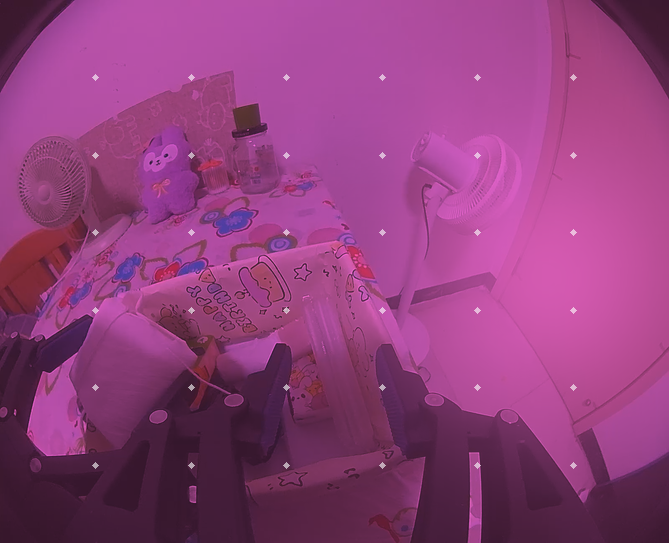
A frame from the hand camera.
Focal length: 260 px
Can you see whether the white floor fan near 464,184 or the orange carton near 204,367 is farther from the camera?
the white floor fan
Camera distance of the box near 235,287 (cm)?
approximately 18.7 cm
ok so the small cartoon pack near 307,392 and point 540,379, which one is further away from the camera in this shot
point 540,379
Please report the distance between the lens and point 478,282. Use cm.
approximately 121.6 cm
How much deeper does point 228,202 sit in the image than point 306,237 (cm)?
approximately 11.1 cm
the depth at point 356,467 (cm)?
approximately 8.6 cm
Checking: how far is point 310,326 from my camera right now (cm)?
approximately 18.2 cm
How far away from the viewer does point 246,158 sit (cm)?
approximately 43.7 cm
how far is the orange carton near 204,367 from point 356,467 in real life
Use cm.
approximately 14.0 cm
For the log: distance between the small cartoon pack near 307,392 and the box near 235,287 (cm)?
approximately 9.5 cm
